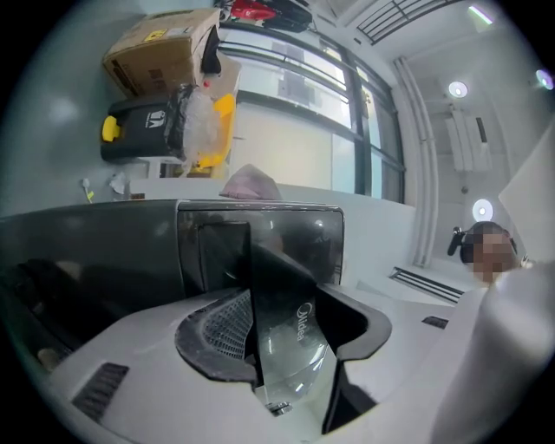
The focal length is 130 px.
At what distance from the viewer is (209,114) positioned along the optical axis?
1.525ft

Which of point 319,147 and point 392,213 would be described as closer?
point 319,147

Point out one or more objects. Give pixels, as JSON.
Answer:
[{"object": "detergent drawer", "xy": [290, 320]}]

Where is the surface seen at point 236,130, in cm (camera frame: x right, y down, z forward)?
(-44.2, -88.4, 113.2)

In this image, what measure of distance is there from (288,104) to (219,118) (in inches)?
46.17

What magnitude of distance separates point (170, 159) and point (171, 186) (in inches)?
10.65

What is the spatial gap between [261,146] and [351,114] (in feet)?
5.576

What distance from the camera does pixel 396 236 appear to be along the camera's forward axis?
1.939 metres

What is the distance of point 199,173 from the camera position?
1027 mm

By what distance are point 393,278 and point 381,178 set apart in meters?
1.926

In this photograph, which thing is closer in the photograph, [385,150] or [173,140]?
[173,140]

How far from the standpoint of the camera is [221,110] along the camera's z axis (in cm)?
53.4

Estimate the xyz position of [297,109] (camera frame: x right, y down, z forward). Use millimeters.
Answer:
(204, -1296, 1288)

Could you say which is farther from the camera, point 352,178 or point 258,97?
point 352,178

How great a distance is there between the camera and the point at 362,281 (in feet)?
5.237

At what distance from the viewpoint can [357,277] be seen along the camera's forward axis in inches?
61.92

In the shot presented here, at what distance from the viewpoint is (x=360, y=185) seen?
1805 millimetres

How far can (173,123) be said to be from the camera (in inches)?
15.31
